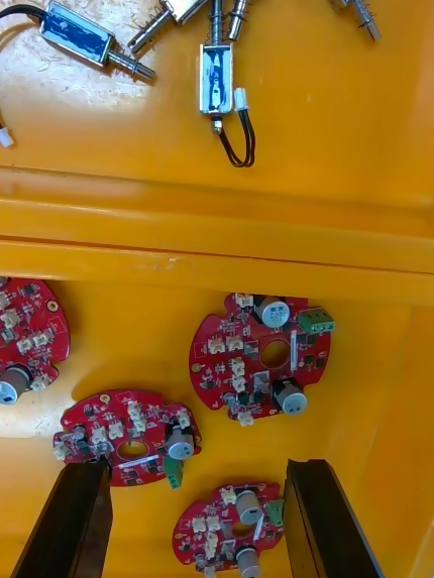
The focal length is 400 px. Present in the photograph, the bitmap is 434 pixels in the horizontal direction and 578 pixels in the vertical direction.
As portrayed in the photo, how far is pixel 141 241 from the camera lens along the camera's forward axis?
15.7cm

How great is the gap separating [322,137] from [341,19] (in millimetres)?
54

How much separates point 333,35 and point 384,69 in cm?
3.1

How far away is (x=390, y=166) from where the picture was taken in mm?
221

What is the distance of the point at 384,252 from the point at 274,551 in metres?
0.27

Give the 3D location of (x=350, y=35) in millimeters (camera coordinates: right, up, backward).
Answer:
(66, 125, -196)

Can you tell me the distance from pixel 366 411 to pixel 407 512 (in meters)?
0.06

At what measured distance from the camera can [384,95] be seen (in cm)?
20.7

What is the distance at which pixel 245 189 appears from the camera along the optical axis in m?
0.22

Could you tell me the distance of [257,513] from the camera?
0.880 ft

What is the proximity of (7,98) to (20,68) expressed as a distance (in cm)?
1.6

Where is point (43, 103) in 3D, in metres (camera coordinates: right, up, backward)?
(-0.086, 0.092, -0.192)

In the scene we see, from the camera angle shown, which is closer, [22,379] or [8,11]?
[8,11]

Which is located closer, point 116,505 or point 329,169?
point 329,169

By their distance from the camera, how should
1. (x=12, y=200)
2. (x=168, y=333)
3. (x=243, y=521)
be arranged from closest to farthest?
(x=12, y=200) < (x=168, y=333) < (x=243, y=521)

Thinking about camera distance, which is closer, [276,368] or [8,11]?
[8,11]

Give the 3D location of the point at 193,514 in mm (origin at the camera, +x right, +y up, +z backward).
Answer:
(-17, -158, -276)

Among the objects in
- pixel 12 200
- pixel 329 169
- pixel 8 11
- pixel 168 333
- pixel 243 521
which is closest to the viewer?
pixel 12 200

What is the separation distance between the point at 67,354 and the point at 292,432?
16.1cm

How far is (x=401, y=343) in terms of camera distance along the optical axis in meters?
0.26

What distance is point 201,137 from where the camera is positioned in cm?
20.5

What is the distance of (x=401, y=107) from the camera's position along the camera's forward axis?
0.21 m

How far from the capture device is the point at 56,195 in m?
0.17
